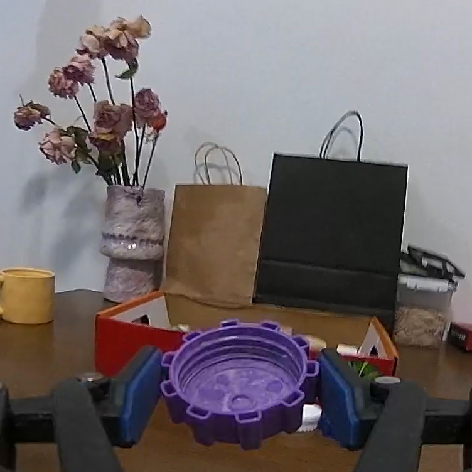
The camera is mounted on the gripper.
- the purple toothed lid at 236,382 width estimate: 4.3 cm
- camera depth of the purple toothed lid at 236,382: 13.8 cm
- depth reading for the cardboard box at 121,331: 48.8 cm
